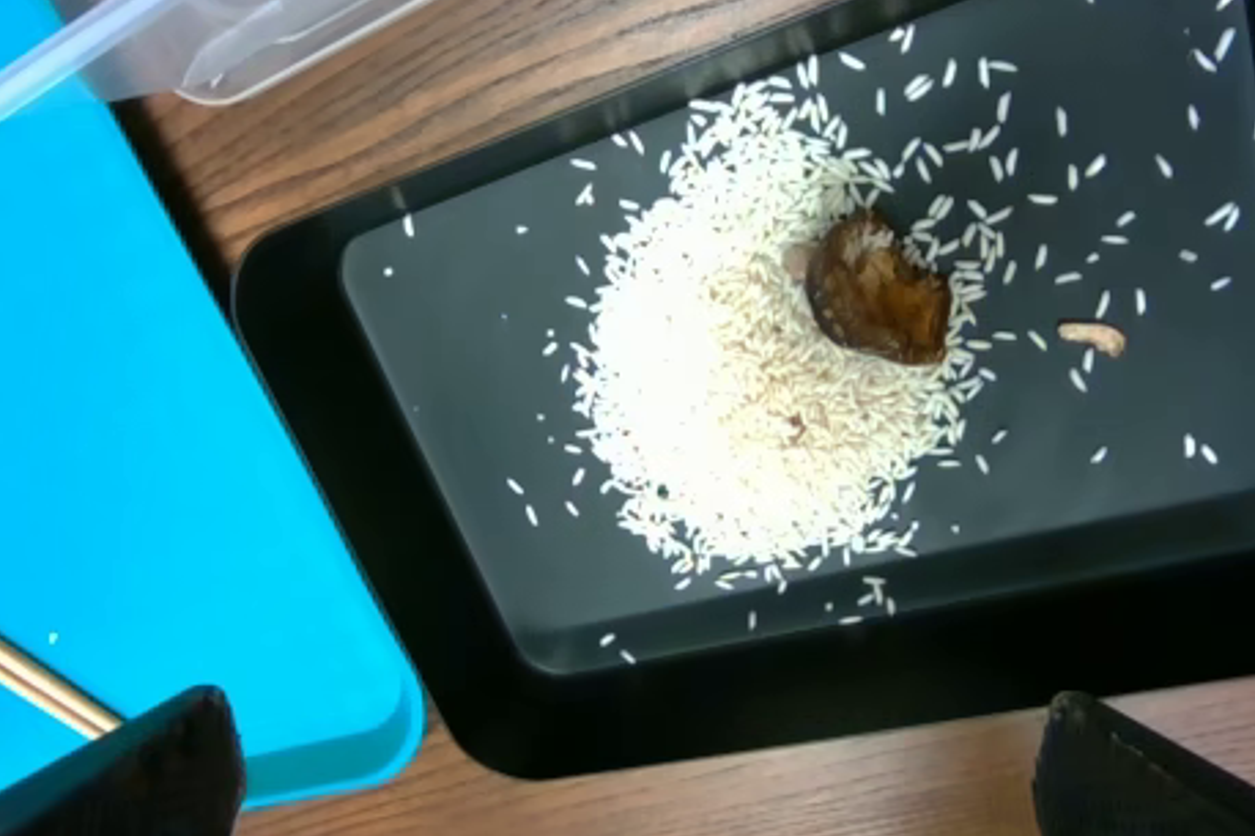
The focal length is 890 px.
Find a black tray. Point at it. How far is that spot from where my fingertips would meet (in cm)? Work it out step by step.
Where the fingertips would meet: at (631, 739), depth ≈ 9.5 cm
Black tray: at (1179, 571), depth ≈ 25.4 cm
Forward = object depth − fingertip depth = 25.4 − 9.5 = 15.9 cm
Right of the fingertips ≈ 15.7 cm
Down from the fingertips ≈ 1.1 cm
Total distance = √(forward² + right² + down²) = √(15.9² + 15.7² + 1.1²) = 22.4 cm
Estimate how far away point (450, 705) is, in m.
0.289
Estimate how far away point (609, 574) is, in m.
0.297
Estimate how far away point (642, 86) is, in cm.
23.3
